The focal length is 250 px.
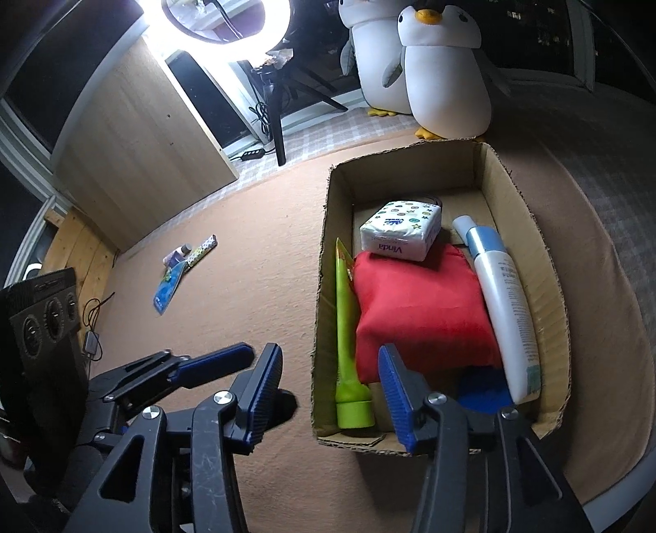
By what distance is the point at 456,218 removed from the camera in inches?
8.72

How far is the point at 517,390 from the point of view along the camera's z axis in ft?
0.392

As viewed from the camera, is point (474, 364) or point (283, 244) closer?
point (474, 364)

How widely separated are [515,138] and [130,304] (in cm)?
82.5

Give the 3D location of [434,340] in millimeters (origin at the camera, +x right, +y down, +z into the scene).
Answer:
(65, 35, 145)

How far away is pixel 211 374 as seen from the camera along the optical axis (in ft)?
0.442

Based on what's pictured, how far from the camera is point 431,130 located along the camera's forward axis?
0.956ft

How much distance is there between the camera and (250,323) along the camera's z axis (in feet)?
0.946

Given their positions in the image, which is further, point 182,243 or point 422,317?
point 182,243

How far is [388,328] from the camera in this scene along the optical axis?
0.156m

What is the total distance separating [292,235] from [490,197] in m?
0.245

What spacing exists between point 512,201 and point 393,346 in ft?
0.568

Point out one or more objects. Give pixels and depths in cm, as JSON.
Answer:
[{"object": "green tube", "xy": [349, 349], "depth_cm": 17.9}, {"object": "blue cap", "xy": [486, 391], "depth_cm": 14.7}, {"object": "Vinda tissue pack", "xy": [400, 238], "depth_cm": 18.6}, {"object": "blue packet", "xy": [167, 291], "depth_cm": 39.0}, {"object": "patterned stick", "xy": [202, 248], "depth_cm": 39.1}, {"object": "red pouch", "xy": [418, 312], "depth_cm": 15.7}]

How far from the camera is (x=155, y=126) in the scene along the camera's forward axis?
14.00 inches

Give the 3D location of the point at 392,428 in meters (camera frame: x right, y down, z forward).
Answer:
(0.052, 0.117, 0.177)

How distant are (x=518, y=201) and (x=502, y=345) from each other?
0.119 m

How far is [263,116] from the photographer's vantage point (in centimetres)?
42.2

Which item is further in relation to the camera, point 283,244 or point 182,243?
point 182,243
